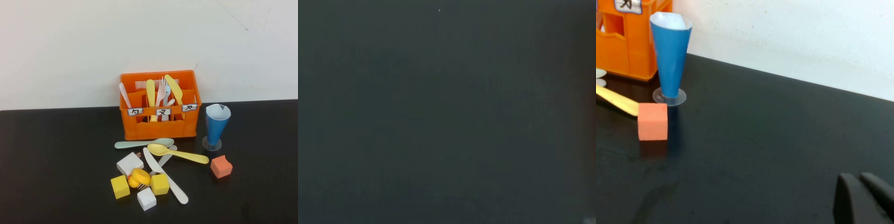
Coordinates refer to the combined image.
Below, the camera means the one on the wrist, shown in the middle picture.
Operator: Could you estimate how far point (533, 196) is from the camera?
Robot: 388 mm
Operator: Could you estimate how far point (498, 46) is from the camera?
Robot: 501 mm
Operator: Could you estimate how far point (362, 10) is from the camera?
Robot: 511 mm
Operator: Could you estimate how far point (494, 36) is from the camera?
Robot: 510 mm
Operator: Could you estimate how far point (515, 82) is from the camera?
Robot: 469 mm
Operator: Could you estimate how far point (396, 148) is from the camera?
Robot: 399 mm
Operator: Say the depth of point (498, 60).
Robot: 486 mm
